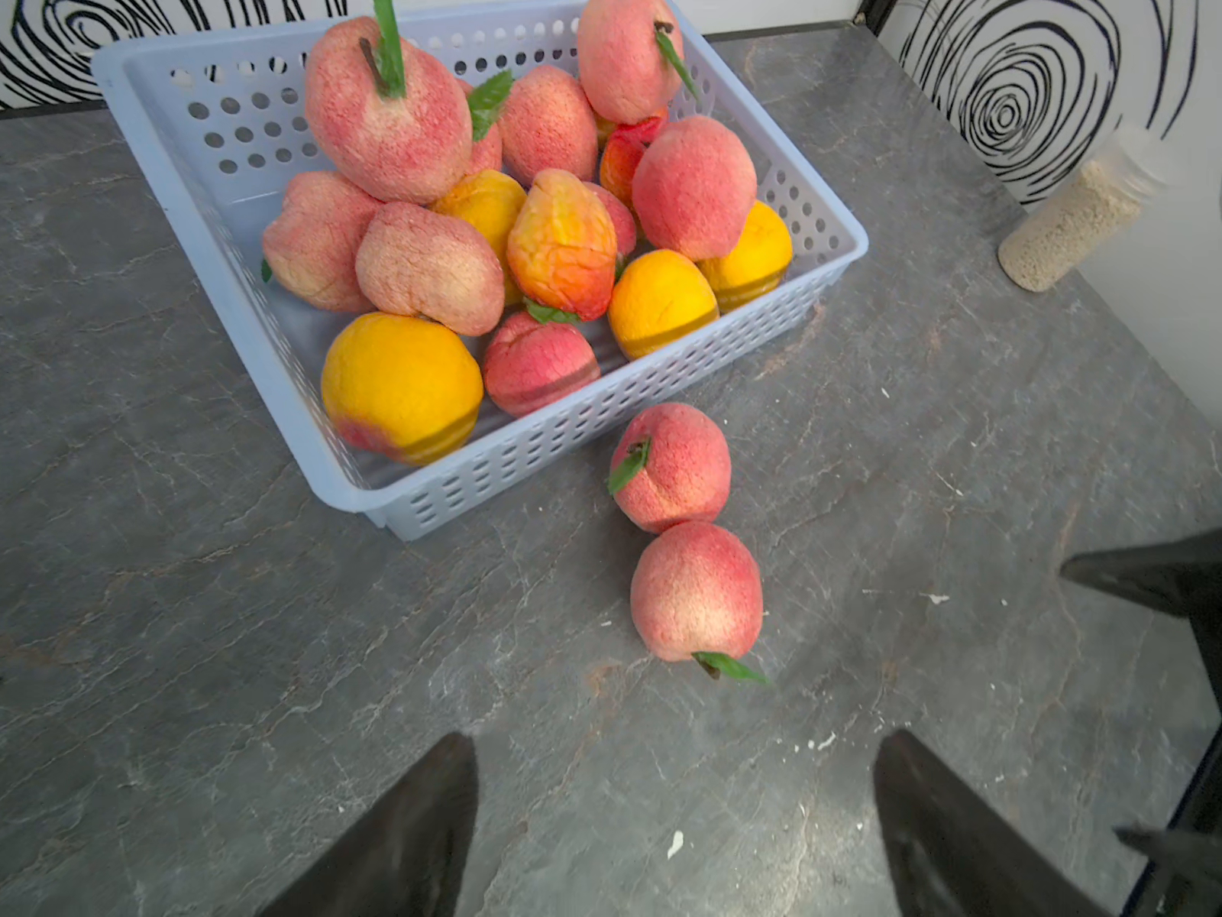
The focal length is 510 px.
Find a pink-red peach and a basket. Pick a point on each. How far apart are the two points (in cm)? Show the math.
Pink-red peach: at (696, 578), depth ≈ 23.5 cm
Basket: at (202, 97), depth ≈ 27.0 cm
Offset across the image ≈ 34.6 cm
Depth offset = 27.0 - 23.5 = 3.5 cm
Total distance = √(offset across the image² + depth offset²) = √(34.6² + 3.5²) = 34.8 cm
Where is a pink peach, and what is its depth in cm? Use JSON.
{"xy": [309, 240], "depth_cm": 25.7}
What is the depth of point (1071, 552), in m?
0.399
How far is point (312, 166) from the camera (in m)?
0.325
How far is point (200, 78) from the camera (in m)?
0.264
